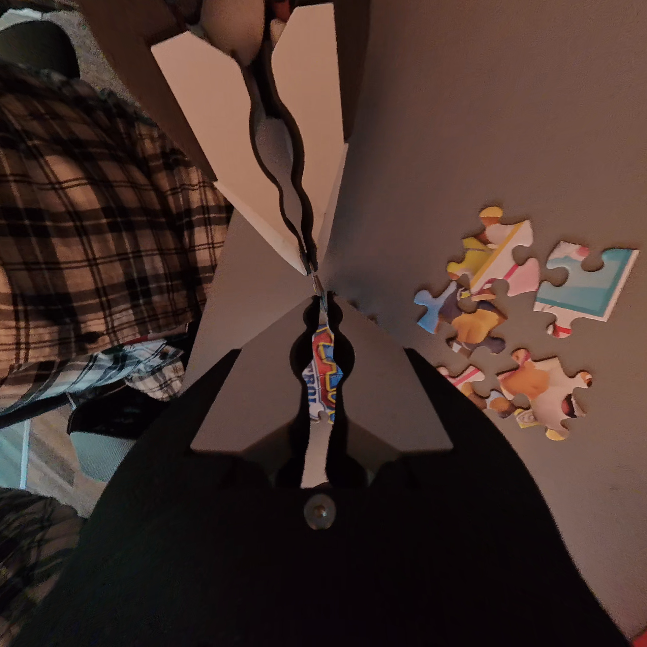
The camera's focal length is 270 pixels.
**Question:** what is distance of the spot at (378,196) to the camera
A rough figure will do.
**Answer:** About 17 cm.

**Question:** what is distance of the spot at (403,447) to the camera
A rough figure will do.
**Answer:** About 6 cm.

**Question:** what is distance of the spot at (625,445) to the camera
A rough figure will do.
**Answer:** About 15 cm.

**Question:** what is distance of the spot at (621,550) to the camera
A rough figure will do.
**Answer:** About 16 cm.

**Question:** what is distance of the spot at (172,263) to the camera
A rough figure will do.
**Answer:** About 33 cm.

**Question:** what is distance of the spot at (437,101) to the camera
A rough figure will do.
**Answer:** About 15 cm.

